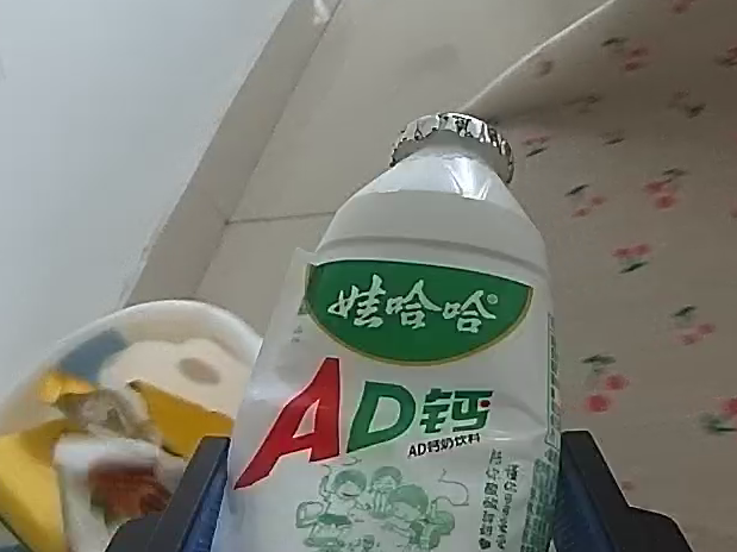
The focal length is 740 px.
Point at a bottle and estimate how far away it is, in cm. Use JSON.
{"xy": [394, 441], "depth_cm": 10.1}
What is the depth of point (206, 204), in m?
0.83
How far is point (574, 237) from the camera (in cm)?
24.7
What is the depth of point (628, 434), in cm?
19.6
